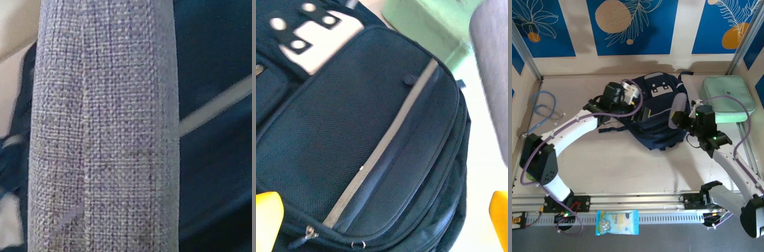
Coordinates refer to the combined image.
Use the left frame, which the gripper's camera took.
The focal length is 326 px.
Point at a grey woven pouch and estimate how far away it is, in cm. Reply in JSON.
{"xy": [100, 134], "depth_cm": 6.1}
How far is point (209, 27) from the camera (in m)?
0.194
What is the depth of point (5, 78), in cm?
61.4
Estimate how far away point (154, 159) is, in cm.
6.1
